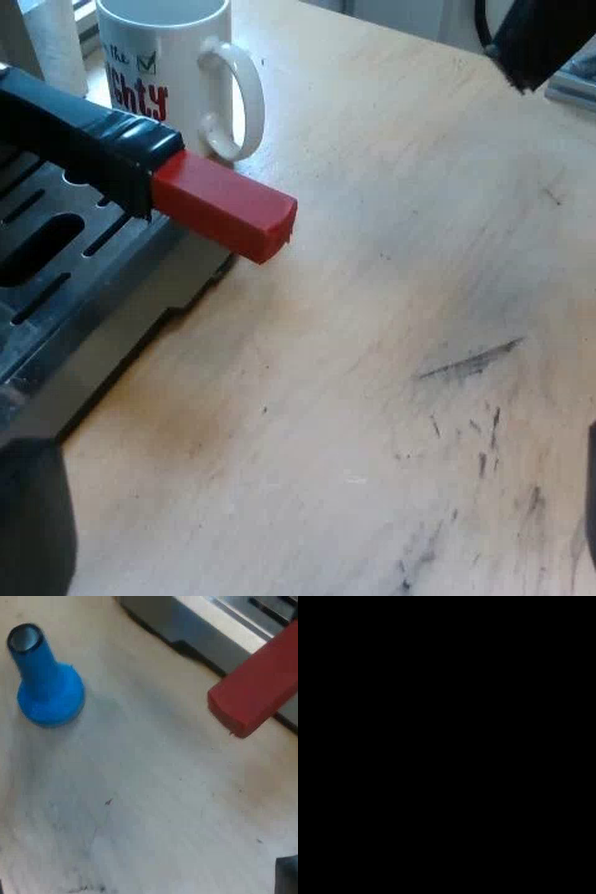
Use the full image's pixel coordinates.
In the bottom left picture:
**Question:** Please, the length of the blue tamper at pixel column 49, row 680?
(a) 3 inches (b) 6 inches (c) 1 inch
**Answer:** (a) 3 inches

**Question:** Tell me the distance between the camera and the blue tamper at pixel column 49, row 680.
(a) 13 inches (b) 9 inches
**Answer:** (a) 13 inches

